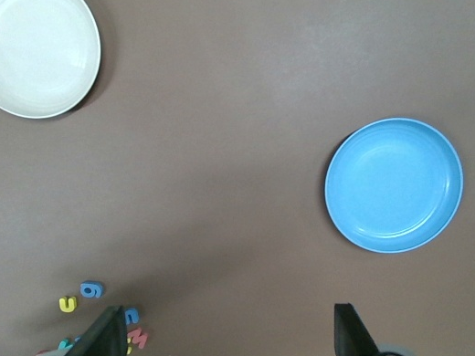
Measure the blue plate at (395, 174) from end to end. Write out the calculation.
Real size ≈ 19.6 cm
Opposite edges: (325, 185), (462, 185)
Size in the image = 462 − 325 = 137 px
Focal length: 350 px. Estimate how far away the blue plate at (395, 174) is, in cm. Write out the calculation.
Depth = focal length × real size / size in the image = 350 × 19.6 / 137 = 50.1 cm
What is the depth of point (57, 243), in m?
0.556
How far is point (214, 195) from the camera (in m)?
0.538
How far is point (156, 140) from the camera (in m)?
0.526
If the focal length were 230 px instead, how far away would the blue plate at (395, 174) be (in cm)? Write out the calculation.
Depth = focal length × real size / size in the image = 230 × 19.6 / 137 = 32.9 cm
